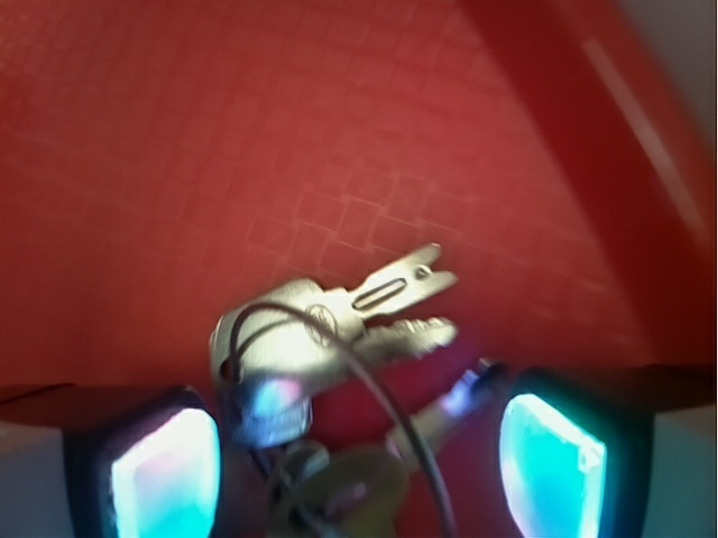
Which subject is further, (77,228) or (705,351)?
(77,228)

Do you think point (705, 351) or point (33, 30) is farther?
point (33, 30)

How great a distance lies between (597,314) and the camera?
7.7cm

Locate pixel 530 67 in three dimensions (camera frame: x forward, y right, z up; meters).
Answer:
(0.076, 0.041, 0.045)

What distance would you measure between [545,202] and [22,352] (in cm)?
13.3

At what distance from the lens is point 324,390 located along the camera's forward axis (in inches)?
3.01

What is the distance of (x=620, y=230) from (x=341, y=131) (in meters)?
0.063

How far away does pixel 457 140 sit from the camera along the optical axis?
81mm

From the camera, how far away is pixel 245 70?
0.086m

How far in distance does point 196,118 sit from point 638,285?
106mm

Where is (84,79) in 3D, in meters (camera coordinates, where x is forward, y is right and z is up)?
(0.090, -0.067, 0.051)

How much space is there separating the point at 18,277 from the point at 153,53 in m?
0.068

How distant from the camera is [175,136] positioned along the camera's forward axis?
0.087m

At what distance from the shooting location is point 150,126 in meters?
0.088

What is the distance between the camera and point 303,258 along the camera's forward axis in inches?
3.26

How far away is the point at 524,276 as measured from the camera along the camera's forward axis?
0.257ft

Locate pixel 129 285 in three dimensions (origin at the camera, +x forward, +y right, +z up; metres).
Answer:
(0.087, -0.051, -0.003)

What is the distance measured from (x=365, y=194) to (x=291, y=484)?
0.207 feet

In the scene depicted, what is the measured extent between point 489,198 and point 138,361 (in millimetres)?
89

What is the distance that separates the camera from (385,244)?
81 mm
